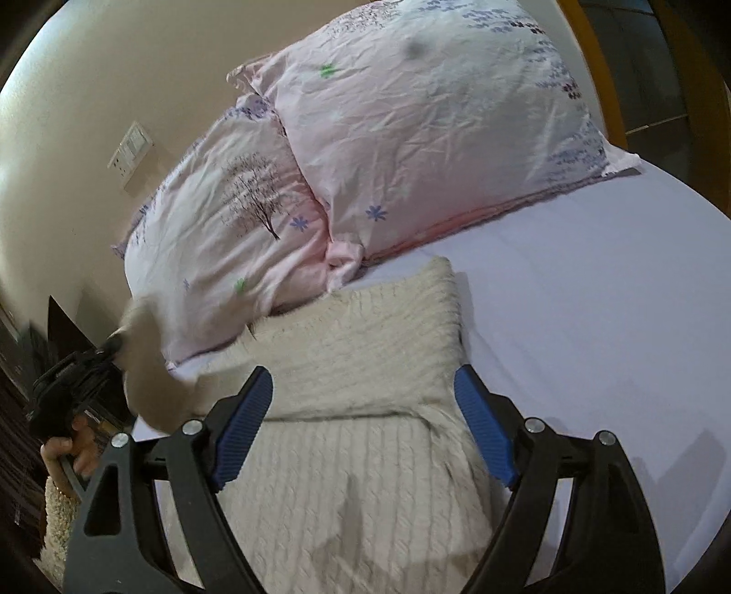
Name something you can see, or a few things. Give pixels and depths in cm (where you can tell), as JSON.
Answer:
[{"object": "raised cream fabric", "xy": [146, 366]}, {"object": "cream cable-knit sweater", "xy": [361, 389]}, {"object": "socket plate", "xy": [130, 153]}, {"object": "lilac bed sheet", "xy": [594, 311], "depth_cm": 16.6}]

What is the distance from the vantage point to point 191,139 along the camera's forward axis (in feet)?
1.398

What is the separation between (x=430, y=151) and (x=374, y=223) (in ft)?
0.375

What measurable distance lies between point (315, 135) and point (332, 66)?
9.8cm

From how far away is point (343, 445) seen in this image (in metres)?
0.211

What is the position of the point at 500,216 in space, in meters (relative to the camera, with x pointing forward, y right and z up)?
(0.320, 0.172, 0.106)

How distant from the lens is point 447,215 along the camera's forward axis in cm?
32.7

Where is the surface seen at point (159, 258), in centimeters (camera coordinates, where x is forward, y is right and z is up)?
(41.6, -38.2, 7.7)

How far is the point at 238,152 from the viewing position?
0.347 metres

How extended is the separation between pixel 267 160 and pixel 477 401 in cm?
40.8

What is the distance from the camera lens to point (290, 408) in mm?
261

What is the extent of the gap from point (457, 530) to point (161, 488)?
0.414m

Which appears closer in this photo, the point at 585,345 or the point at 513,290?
the point at 585,345

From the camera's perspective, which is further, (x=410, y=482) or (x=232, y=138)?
(x=232, y=138)

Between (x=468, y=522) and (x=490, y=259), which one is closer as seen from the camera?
(x=468, y=522)

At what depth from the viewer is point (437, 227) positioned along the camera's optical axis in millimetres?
342

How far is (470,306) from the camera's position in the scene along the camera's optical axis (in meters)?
0.250

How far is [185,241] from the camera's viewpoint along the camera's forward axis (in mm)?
391
